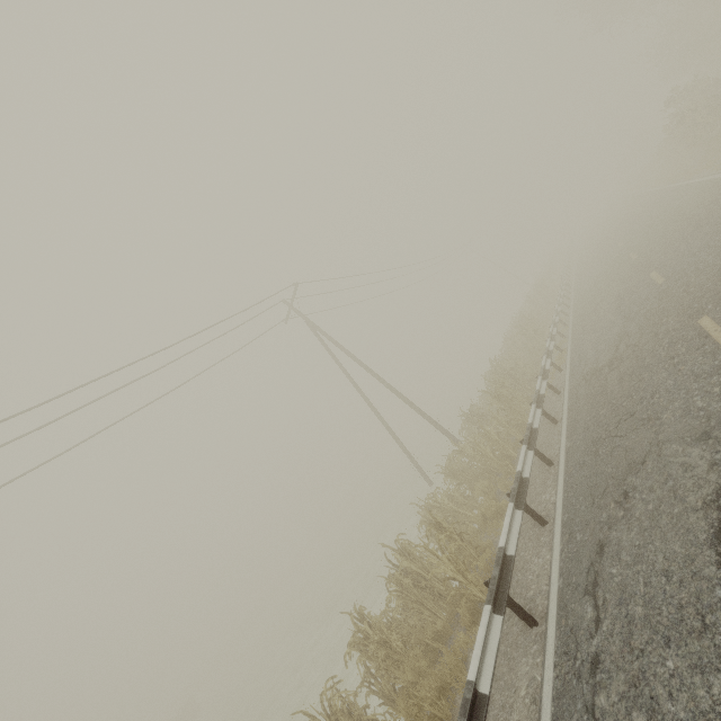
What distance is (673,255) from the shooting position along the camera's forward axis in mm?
11180

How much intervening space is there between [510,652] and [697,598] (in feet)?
9.98

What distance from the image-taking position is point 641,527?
4.63 meters

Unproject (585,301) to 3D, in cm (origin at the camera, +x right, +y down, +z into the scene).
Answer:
(1106, -291, 1773)

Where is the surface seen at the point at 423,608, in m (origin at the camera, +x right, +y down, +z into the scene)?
(1.34, 5.33, 7.74)

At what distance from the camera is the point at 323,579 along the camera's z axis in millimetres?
31781

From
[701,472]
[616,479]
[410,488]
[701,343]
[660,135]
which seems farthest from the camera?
[660,135]

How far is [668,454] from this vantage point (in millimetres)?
5121

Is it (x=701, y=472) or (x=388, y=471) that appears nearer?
(x=701, y=472)

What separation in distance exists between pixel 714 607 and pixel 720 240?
9.61 meters

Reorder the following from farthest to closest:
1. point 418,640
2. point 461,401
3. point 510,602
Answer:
1. point 461,401
2. point 418,640
3. point 510,602

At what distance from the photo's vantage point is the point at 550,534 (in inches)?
260

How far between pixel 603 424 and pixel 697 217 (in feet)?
31.6

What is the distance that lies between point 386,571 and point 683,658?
52.4 feet

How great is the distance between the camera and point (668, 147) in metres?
24.9

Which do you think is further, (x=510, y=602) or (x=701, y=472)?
(x=510, y=602)

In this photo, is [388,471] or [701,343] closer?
[701,343]

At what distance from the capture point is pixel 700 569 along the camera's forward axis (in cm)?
359
